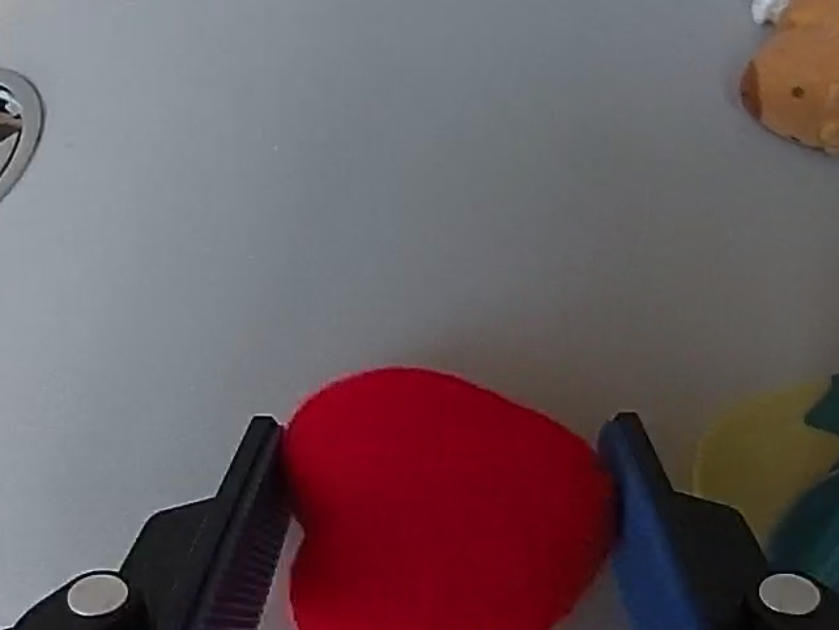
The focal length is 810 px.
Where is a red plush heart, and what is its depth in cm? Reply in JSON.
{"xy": [455, 516], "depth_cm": 9.9}
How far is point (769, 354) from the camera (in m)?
0.138
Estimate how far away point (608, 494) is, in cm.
10.5
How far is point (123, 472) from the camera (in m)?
0.125
